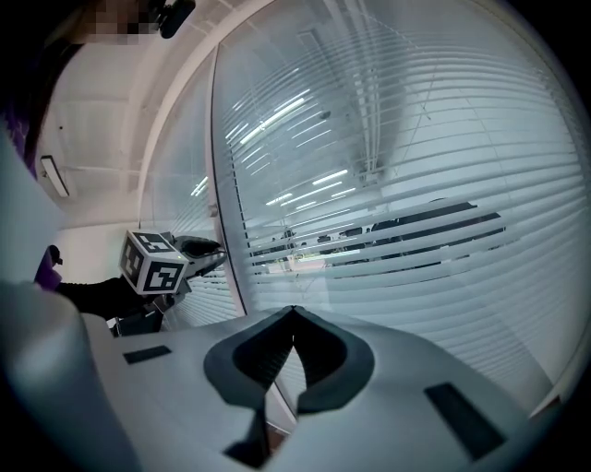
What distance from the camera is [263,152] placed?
25.5 centimetres

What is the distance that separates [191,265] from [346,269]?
0.274 metres

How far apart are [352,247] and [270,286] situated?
18.0 centimetres

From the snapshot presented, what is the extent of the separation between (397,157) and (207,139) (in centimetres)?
46.7

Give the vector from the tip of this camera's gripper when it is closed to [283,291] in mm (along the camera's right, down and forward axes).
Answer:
(-16, 55, 154)

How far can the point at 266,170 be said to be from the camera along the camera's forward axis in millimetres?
256

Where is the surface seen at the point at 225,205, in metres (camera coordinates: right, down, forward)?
(-0.167, -0.074, 0.309)

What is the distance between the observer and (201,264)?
0.243 meters

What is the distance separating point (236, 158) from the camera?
11.47 inches

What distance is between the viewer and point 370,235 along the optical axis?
180mm

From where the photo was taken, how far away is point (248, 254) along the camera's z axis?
29.4cm

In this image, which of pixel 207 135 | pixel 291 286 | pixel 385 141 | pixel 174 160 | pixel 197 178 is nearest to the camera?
pixel 385 141

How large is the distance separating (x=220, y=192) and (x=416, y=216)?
0.389 meters

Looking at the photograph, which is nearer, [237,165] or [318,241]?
[318,241]

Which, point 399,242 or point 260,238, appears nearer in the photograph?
point 399,242

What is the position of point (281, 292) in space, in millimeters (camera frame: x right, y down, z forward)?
(-29, 112, 264)

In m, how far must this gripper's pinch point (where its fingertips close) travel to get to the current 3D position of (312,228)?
0.138

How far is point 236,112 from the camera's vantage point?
0.286m

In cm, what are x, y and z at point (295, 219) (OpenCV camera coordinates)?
(-0.1, -2.8, 23.7)

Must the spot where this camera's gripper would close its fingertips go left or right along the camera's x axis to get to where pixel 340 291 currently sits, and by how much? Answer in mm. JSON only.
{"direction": "right", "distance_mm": 78}

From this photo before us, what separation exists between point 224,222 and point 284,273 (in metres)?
0.188

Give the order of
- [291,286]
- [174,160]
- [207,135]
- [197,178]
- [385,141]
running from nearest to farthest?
[385,141], [291,286], [207,135], [197,178], [174,160]

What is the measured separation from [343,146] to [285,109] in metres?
0.154

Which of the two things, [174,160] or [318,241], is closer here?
[318,241]

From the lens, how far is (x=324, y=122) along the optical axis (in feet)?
0.632

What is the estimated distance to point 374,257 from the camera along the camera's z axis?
0.590 ft

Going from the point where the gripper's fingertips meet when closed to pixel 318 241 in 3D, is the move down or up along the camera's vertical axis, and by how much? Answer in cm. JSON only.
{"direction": "up", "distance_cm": 4.5}
